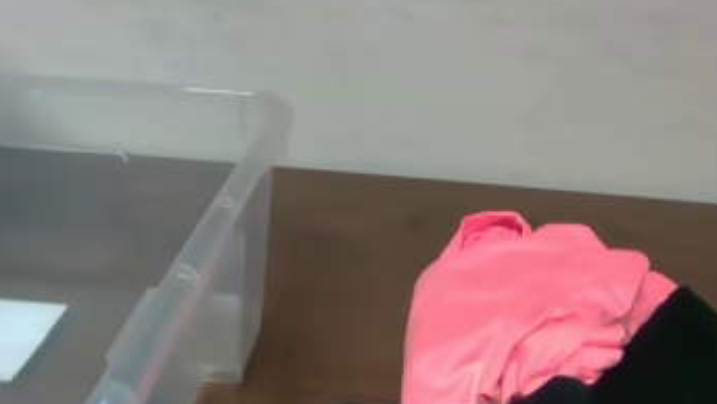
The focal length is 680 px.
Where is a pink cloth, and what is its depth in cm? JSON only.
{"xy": [534, 306], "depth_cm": 34.8}
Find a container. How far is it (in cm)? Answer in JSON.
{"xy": [67, 193], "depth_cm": 39.7}
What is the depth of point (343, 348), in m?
0.398
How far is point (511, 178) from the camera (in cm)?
62.0
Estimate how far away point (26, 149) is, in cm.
38.8
